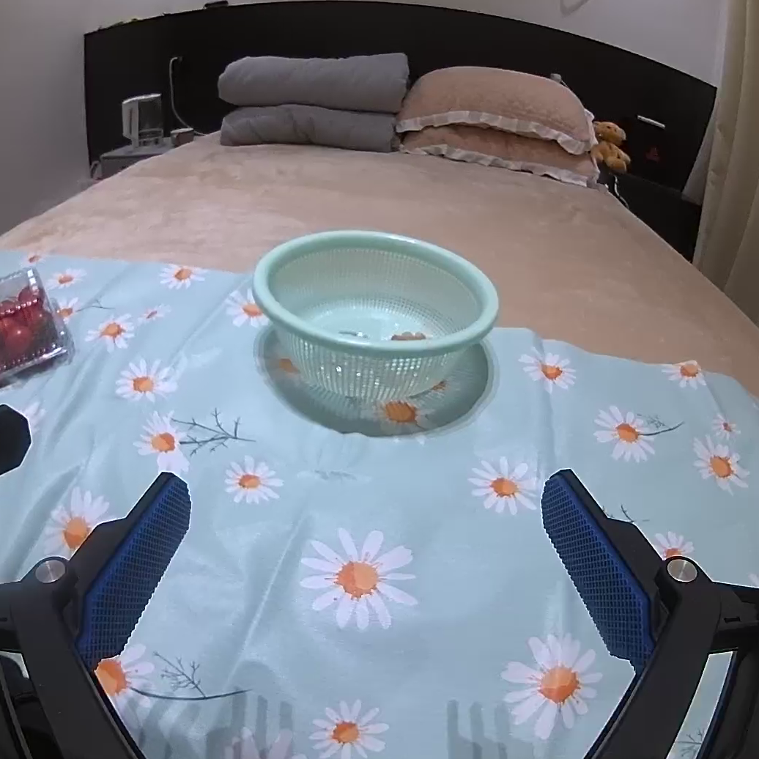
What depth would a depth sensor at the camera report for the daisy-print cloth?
8.2 inches
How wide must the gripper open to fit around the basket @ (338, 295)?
7.0 inches
